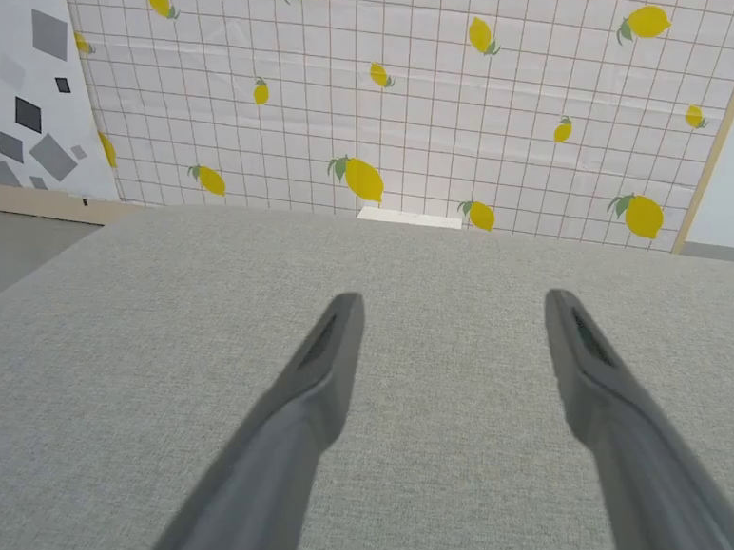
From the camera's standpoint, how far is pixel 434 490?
0.716 feet

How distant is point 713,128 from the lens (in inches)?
29.89

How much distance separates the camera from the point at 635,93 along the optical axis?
764 mm

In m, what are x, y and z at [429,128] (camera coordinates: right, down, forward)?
(0.121, -0.285, 0.888)

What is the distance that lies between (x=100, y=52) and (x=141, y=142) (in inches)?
6.99

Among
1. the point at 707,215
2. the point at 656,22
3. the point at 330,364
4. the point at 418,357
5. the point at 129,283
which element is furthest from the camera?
the point at 707,215

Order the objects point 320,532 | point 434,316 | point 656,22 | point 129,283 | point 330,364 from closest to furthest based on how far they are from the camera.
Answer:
1. point 330,364
2. point 320,532
3. point 434,316
4. point 129,283
5. point 656,22

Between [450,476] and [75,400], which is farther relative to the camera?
[75,400]

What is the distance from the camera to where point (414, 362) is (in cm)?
28.7

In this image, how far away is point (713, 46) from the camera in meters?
0.694

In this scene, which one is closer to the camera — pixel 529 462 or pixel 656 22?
pixel 529 462

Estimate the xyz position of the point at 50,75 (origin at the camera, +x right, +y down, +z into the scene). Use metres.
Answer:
(-0.628, -0.400, 0.999)

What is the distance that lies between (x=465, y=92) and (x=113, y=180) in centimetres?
80.1

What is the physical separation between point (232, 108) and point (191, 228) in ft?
1.904

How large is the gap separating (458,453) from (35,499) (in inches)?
7.83

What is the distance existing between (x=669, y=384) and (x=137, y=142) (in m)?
1.088

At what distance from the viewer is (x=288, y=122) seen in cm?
94.6

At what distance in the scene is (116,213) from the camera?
1.147m

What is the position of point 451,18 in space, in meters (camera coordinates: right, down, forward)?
(0.144, -0.444, 0.779)

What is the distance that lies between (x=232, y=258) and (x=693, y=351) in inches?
14.17

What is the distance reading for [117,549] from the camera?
208mm

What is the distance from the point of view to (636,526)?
2.24 inches

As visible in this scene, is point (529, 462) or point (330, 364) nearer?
point (330, 364)
